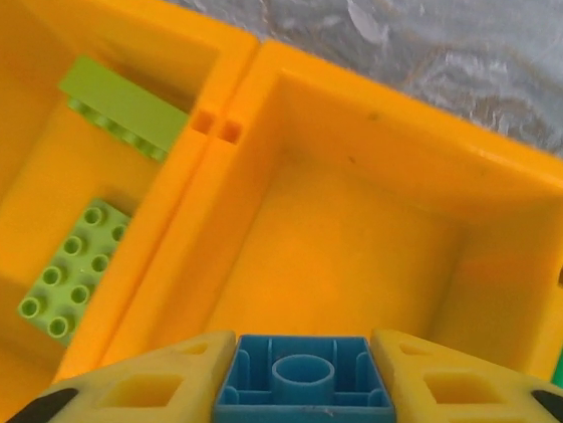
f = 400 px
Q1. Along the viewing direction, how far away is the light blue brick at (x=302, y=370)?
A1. 8.4 cm

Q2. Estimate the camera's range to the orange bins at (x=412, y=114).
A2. 12.3 cm

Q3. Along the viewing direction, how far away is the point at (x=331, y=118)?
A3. 14.0 cm

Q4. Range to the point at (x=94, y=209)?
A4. 18.8 cm

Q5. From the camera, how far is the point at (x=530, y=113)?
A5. 20.2 cm

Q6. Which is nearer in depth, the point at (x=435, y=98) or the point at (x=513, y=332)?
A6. the point at (x=513, y=332)

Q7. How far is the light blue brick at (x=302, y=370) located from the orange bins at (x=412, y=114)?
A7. 8.4 cm

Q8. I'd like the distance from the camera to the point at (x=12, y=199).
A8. 20.2 cm

